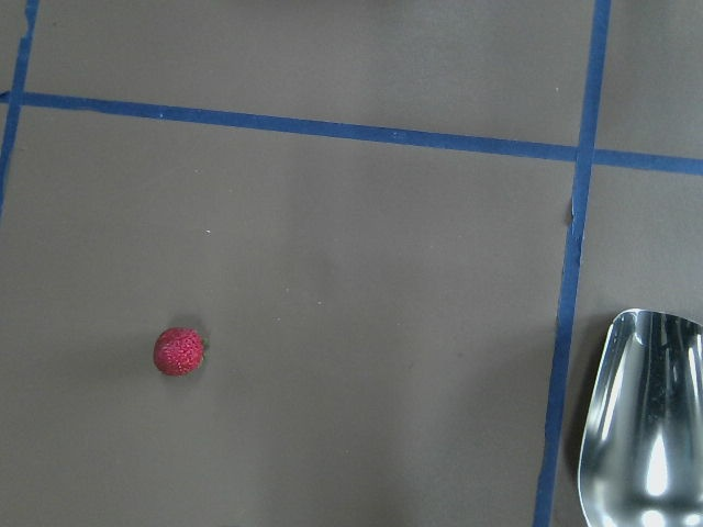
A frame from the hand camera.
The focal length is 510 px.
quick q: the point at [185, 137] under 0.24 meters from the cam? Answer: No
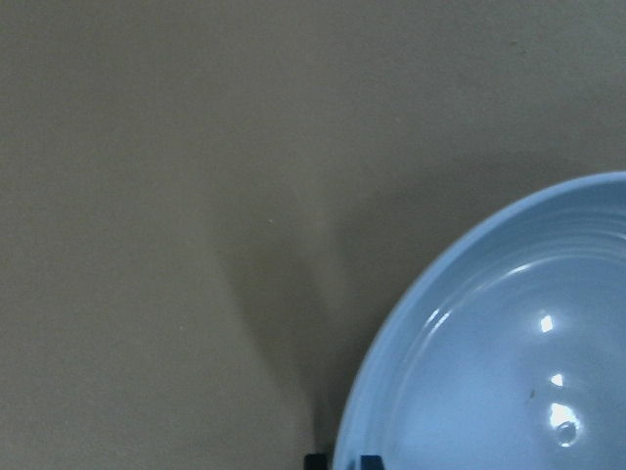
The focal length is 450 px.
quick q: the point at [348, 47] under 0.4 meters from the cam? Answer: Yes
